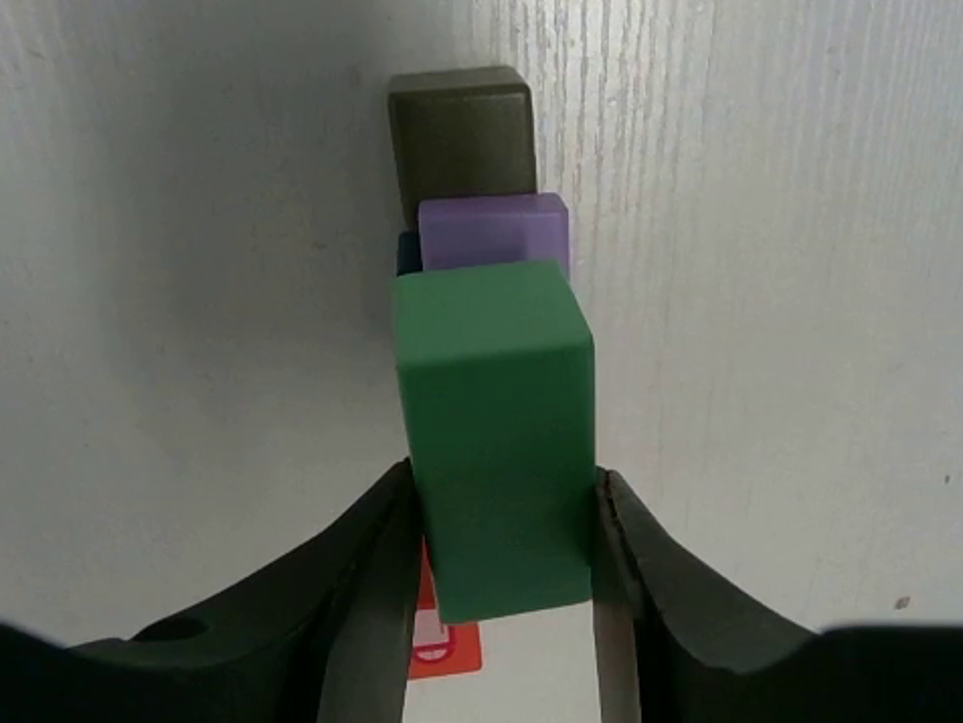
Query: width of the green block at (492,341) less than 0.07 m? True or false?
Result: True.
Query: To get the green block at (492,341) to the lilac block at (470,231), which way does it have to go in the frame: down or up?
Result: Up.
